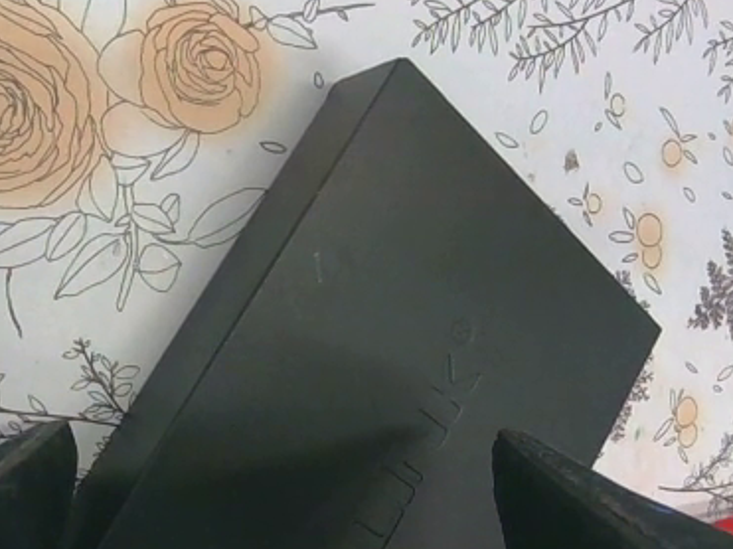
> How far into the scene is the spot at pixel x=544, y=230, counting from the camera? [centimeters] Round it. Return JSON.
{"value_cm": 18}
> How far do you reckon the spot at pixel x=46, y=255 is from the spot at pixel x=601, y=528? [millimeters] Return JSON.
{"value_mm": 107}
